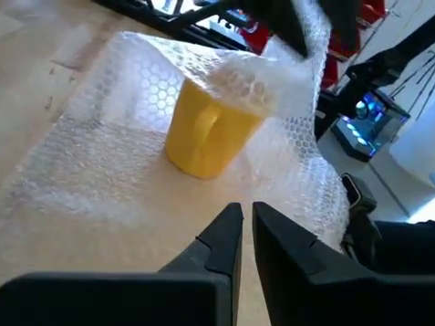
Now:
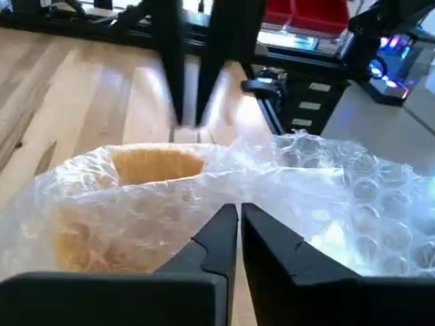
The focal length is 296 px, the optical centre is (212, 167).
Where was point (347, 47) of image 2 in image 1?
[343, 87]
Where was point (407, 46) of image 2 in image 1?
[380, 112]
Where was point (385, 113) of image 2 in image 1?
[353, 165]
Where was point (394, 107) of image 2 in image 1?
[361, 162]
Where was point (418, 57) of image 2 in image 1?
[387, 124]
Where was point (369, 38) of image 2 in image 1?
[359, 85]
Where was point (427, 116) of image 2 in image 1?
[386, 176]
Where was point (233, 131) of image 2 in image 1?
hidden
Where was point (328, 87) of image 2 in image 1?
[324, 115]
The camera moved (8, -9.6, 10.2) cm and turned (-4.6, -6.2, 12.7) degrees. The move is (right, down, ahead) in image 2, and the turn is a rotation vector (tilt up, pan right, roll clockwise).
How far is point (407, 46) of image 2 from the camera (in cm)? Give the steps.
In image 1: (380, 112)
Lens distortion: small
Corrected for the turn = (380, 112) rotated by (4.6, 6.2, -12.7) degrees = (409, 39)
Disparity in y = 39 - 46 = -7 px, too small to triangulate
Estimated depth ~ 238.1 cm
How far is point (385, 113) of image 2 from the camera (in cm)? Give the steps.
In image 1: (353, 165)
Lens distortion: small
Corrected for the turn = (353, 165) rotated by (4.6, 6.2, -12.7) degrees = (389, 104)
Disparity in y = 104 - 113 = -9 px, too small to triangulate
Estimated depth ~ 239.3 cm
